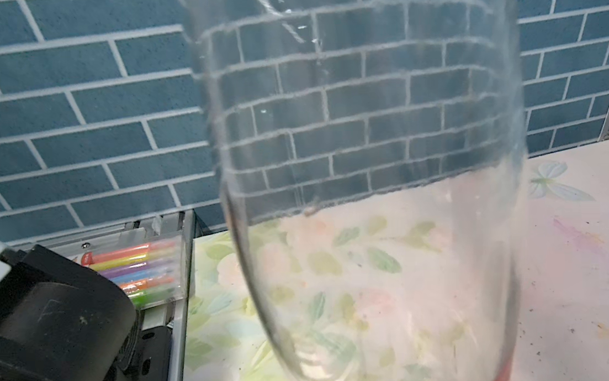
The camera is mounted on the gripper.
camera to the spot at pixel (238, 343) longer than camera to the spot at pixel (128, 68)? no
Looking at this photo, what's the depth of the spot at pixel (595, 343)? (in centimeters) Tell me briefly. About 28.8 centimeters.
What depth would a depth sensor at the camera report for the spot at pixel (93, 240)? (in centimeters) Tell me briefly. Close to 51.9 centimeters.
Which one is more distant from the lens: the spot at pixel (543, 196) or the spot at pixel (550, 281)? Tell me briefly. The more distant is the spot at pixel (543, 196).
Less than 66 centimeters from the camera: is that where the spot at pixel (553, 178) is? yes
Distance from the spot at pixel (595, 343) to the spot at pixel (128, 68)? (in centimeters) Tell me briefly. 54.7 centimeters
